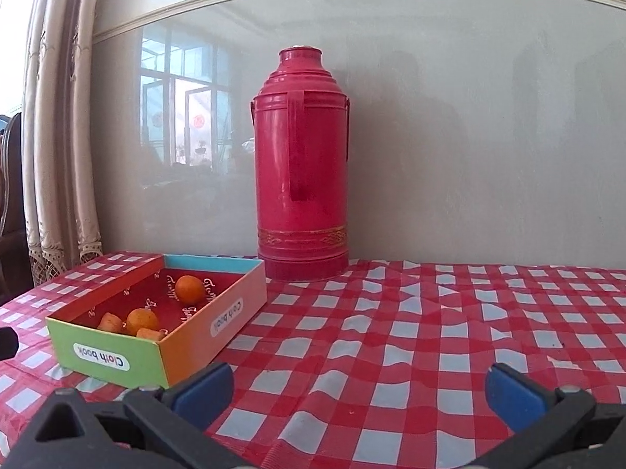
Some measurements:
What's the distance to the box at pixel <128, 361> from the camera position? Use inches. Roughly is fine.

11 inches.

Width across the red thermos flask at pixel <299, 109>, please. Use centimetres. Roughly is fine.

14 centimetres.

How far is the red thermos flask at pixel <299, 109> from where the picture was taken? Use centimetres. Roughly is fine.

48 centimetres.

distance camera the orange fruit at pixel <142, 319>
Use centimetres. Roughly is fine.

37 centimetres.

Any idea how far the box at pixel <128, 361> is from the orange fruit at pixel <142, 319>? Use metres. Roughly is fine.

0.10 metres.

